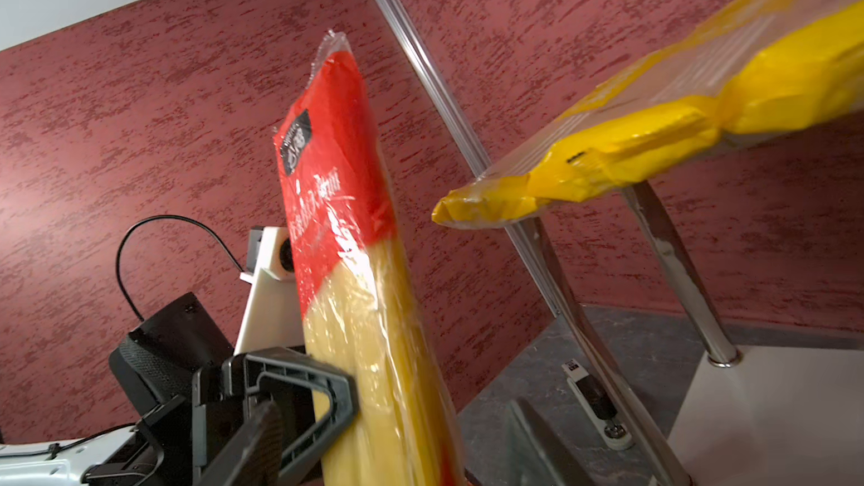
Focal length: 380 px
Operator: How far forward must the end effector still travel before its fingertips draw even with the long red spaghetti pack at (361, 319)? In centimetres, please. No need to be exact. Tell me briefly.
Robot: 6 centimeters from the fingertips.
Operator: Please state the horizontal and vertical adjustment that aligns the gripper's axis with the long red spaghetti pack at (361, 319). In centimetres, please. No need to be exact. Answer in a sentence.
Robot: It's 1 centimeter to the left and 2 centimeters down.
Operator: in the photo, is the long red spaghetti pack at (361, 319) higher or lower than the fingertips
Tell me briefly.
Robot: The long red spaghetti pack at (361, 319) is higher in the photo.
